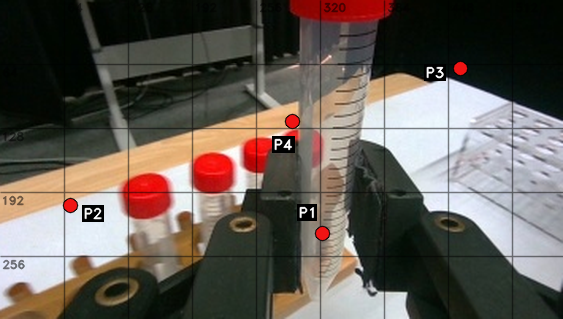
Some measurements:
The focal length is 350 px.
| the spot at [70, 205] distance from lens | 33.6 centimeters. |
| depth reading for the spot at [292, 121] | 51.4 centimeters. |
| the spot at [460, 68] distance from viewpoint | 115.8 centimeters. |
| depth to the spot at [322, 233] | 9.4 centimeters. |
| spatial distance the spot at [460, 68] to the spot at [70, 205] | 121.3 centimeters. |
